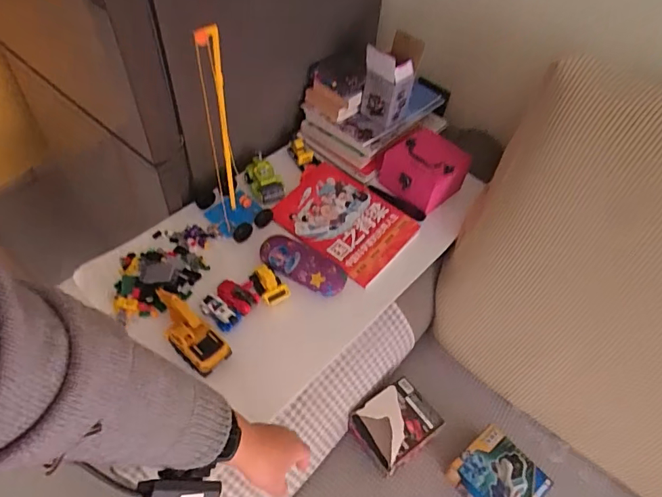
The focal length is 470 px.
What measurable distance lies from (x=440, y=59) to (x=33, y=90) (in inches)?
41.68

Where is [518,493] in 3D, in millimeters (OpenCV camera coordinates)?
(300, 393, 749)

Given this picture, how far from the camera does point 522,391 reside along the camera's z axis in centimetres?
91.2

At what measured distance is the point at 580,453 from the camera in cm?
85.5

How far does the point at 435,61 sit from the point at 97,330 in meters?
1.256

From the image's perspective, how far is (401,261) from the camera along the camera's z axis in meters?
0.807

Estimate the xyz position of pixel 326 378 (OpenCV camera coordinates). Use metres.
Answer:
(-0.007, 0.213, 0.766)

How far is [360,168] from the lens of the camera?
928mm

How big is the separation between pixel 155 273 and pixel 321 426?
374 millimetres

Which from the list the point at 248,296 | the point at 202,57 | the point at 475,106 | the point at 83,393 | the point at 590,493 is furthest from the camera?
the point at 475,106

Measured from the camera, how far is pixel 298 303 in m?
0.746

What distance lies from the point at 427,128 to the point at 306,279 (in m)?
0.427

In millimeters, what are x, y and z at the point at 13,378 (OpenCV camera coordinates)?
(-160, 65, 236)

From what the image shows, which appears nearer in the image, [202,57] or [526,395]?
[202,57]

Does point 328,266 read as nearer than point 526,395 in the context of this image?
Yes

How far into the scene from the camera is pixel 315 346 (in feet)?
2.416

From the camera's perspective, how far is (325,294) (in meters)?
0.758

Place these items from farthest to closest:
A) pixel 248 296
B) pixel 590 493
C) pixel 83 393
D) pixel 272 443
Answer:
pixel 590 493 → pixel 248 296 → pixel 272 443 → pixel 83 393

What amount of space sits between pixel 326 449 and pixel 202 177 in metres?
0.526

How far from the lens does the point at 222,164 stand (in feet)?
2.646

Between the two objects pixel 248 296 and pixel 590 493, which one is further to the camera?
pixel 590 493

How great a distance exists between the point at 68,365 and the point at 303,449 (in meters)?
0.342

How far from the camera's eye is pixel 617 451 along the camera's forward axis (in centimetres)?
83.1
